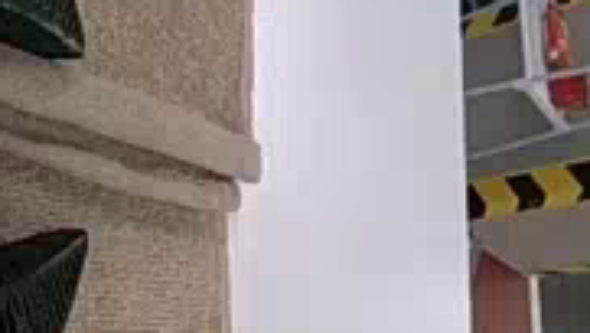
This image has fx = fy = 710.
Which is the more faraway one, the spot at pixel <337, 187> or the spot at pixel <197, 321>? the spot at pixel <337, 187>
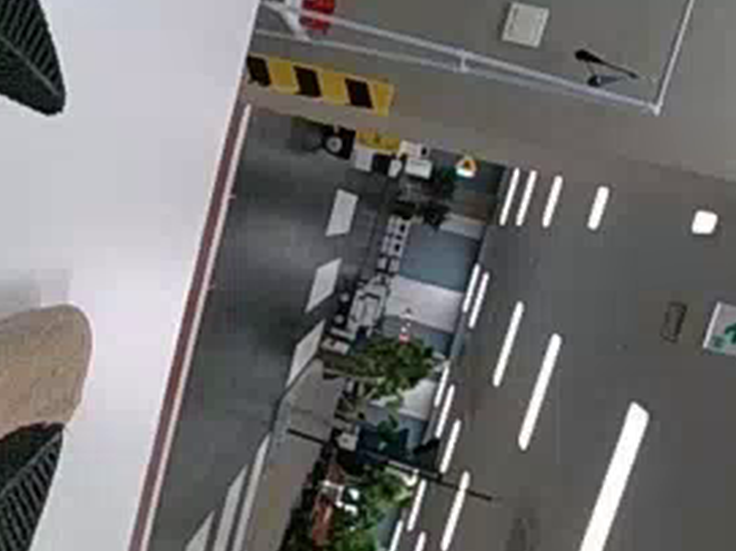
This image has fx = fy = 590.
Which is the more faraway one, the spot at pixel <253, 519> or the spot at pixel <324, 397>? the spot at pixel <324, 397>
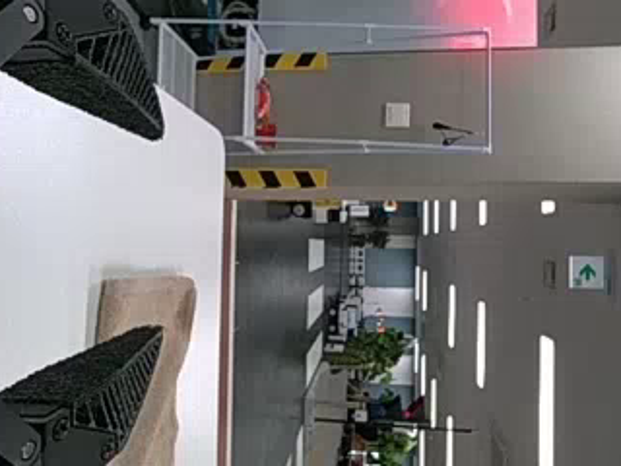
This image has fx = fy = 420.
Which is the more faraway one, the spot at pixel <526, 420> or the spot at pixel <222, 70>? the spot at pixel <526, 420>
